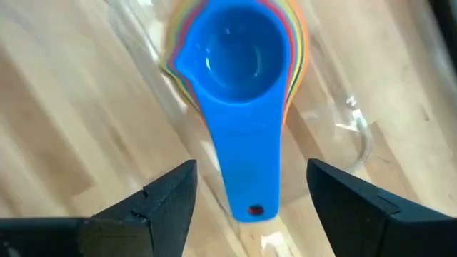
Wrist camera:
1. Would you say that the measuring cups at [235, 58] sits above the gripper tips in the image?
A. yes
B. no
A
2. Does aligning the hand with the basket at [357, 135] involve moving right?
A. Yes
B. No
A
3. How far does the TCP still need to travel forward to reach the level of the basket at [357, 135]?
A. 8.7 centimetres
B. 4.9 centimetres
A
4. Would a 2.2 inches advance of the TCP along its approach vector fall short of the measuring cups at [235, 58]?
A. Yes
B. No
B
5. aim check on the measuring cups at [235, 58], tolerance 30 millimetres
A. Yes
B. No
B
